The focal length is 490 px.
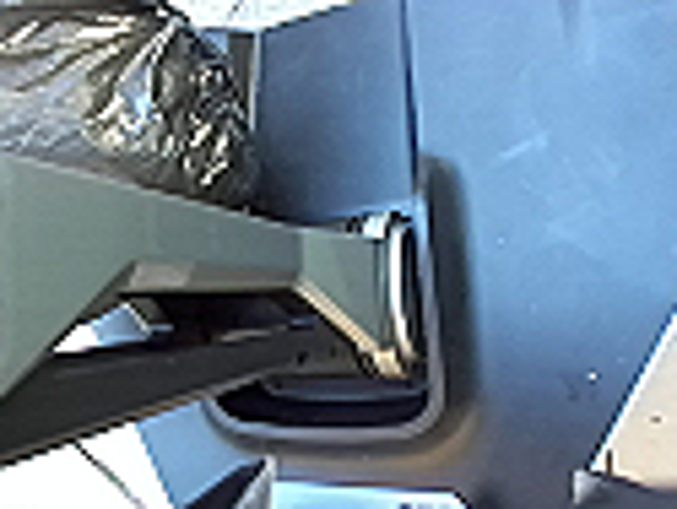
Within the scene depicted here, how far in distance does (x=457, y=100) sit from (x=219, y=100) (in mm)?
194

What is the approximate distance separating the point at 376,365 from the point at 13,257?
0.262m

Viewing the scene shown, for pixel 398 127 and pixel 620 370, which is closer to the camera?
pixel 620 370

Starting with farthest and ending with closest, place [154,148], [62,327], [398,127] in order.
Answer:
[398,127] → [154,148] → [62,327]

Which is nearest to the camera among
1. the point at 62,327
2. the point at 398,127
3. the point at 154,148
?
the point at 62,327

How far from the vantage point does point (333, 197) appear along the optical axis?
0.474 metres

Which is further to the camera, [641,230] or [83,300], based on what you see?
[641,230]

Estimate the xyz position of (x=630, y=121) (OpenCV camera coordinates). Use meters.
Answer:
(0.220, -0.100, 0.360)

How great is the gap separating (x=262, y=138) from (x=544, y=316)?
32.9 cm

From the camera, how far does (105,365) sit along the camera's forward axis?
16.9cm

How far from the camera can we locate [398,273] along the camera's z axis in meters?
0.354

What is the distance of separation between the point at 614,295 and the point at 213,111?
0.314m

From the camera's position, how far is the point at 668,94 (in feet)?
1.155

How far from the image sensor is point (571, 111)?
0.376 metres

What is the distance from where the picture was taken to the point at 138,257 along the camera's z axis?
175 millimetres

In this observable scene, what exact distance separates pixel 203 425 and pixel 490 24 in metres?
0.441

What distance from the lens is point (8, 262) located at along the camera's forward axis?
0.434 ft

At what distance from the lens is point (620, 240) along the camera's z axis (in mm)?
351

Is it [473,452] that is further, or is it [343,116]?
[343,116]

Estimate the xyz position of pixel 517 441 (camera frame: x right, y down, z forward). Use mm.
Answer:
(130, 137, 352)

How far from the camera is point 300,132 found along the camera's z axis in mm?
501

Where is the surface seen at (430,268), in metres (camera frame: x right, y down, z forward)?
(0.071, 0.010, 0.376)
